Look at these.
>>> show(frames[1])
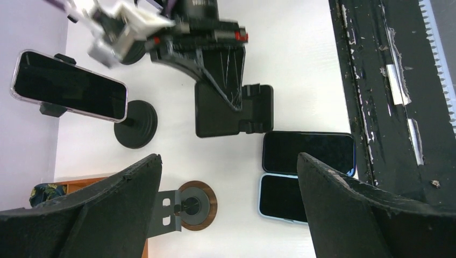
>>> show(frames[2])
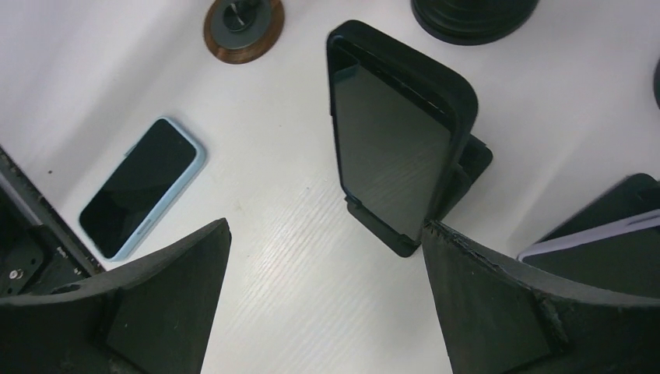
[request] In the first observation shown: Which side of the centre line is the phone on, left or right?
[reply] Left
